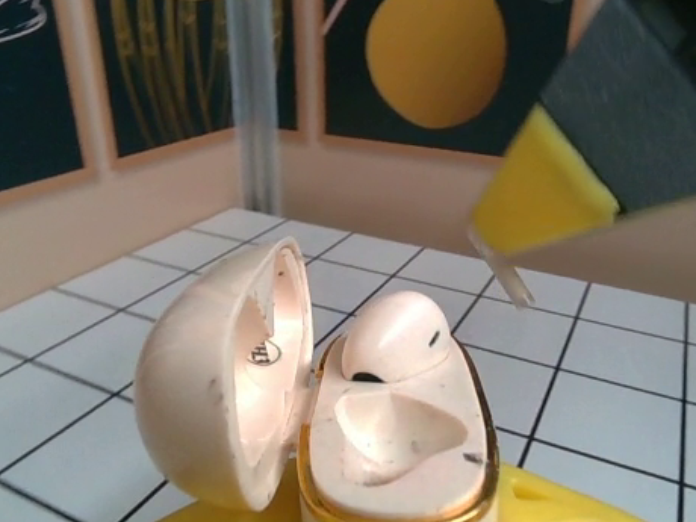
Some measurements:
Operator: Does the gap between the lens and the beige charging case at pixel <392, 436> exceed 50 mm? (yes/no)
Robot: yes
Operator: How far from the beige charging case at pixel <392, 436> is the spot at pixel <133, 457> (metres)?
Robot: 0.385 m
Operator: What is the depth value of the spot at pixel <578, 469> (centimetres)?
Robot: 38.9 cm
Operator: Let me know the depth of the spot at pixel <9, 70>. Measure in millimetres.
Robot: 560 mm
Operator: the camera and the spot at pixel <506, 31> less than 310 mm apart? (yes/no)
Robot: no
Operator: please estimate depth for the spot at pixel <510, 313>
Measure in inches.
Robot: 23.1 in
